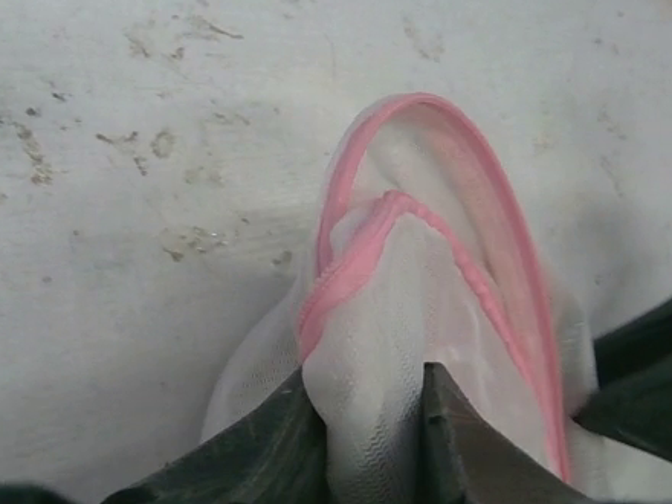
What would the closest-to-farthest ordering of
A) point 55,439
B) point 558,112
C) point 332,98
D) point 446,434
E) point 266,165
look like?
point 446,434 < point 55,439 < point 266,165 < point 332,98 < point 558,112

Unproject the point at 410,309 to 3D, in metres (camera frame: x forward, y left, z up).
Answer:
(0.136, -0.016, -0.012)

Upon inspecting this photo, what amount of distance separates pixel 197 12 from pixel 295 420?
0.175 metres

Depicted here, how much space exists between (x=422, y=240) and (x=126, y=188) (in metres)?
0.103

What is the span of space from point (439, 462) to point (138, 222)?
0.148 meters

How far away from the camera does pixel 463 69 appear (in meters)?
0.315

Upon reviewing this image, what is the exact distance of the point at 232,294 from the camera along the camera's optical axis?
0.224m

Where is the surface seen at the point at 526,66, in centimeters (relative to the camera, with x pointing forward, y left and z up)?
(34.6, -10.0, 9.7)

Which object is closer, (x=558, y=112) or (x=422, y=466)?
(x=422, y=466)

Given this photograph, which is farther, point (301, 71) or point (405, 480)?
point (301, 71)

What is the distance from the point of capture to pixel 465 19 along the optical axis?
322 millimetres

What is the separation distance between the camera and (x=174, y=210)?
0.218m

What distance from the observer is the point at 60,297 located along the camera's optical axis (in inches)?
7.57

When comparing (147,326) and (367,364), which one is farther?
(147,326)

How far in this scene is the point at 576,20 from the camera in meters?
0.385

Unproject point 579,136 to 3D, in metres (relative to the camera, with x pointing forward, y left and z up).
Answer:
(0.367, -0.138, 0.065)

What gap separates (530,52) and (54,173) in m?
0.253

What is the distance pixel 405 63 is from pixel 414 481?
0.218 metres

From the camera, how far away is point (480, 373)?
16.1cm

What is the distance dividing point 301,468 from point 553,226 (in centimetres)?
27.4

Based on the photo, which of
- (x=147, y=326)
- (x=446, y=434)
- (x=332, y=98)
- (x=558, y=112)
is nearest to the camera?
(x=446, y=434)

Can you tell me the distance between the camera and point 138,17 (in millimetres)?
222

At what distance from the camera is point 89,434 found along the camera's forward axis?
0.623ft
